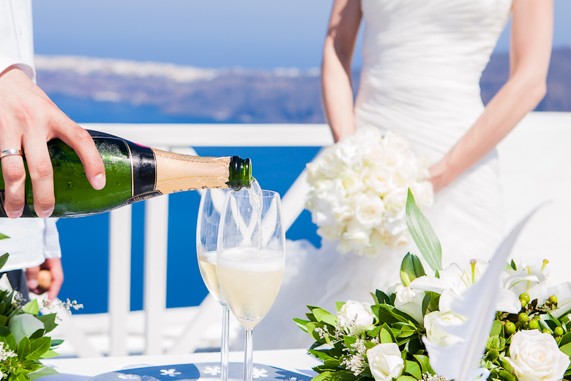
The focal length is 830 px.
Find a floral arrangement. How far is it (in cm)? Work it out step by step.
Location: (367, 191)
Endpoints: (331, 239), (403, 137)
Size in the image = √((403 - 331)² + (239 - 137)²) = 125 px
Real size ≈ 20.0 cm
Depth = focal length · real size / size in the image = 830 · 20.0 / 125 = 132.8 cm
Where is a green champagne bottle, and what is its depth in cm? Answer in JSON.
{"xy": [74, 185], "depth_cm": 89.0}
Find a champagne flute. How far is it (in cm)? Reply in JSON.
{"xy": [250, 293], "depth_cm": 82.0}
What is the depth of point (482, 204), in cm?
157.3
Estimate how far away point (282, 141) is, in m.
1.915
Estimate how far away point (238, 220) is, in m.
0.817
